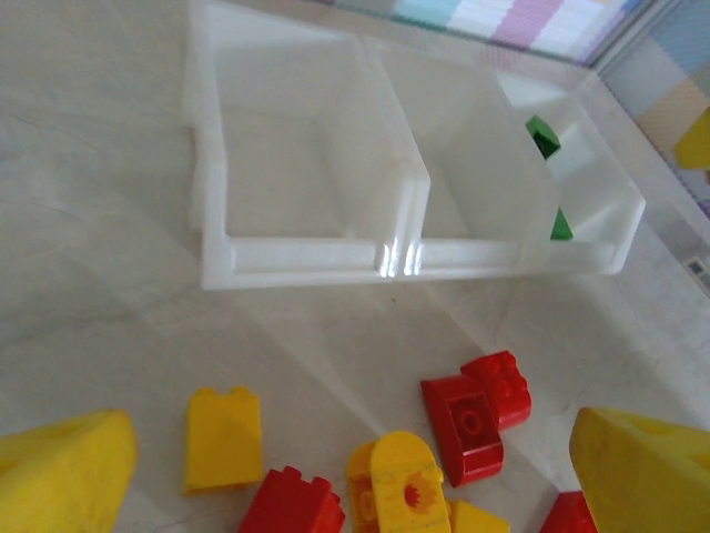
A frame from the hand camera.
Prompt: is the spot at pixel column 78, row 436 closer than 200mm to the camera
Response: yes

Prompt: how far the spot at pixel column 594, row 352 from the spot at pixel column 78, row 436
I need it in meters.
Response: 0.388

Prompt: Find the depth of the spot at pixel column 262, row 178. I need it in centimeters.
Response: 31.7

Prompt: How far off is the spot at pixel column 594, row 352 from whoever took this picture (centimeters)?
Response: 36.5

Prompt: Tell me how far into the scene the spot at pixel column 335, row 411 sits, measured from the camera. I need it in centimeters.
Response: 25.1

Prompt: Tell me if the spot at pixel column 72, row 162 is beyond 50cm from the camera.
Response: no

